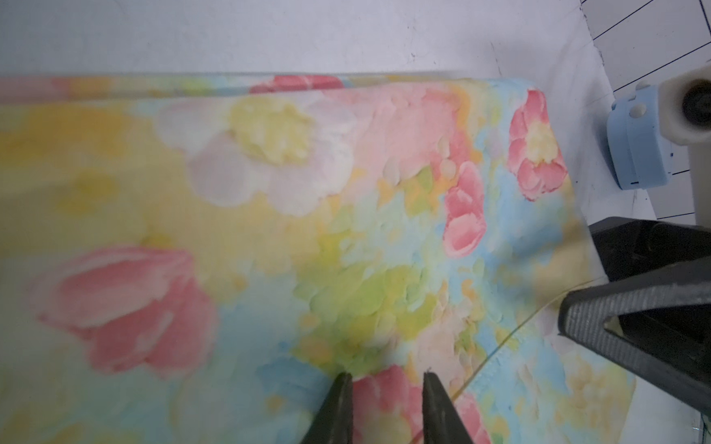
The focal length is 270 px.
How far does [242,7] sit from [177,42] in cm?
2.6

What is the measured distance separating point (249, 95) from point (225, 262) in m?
0.050

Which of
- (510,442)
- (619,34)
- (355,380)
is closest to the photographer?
(355,380)

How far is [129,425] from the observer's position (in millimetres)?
69

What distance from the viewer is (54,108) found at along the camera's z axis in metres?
0.074

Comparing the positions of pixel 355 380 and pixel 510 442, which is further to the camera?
pixel 510 442

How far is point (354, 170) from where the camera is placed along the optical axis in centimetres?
10.1

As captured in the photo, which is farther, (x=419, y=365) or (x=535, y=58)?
(x=535, y=58)

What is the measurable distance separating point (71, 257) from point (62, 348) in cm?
1.9

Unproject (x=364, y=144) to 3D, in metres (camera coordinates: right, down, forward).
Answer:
(0.004, -0.027, 0.104)

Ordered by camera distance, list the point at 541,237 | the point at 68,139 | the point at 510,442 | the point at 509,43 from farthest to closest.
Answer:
the point at 509,43
the point at 541,237
the point at 510,442
the point at 68,139

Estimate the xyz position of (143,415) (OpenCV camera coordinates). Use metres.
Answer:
(-0.051, 0.044, 0.071)

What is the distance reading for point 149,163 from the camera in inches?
3.09

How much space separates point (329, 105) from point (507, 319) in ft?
0.407

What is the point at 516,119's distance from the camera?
146 mm

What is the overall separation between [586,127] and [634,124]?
1.82 inches

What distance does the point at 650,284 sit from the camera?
95 mm

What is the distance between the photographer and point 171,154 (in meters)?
0.081

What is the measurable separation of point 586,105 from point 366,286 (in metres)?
0.307

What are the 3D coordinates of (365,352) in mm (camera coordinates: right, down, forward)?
(4, 43, 96)

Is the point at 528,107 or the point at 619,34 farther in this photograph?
the point at 619,34

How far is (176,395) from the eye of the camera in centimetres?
7.4

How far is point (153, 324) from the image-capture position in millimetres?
74
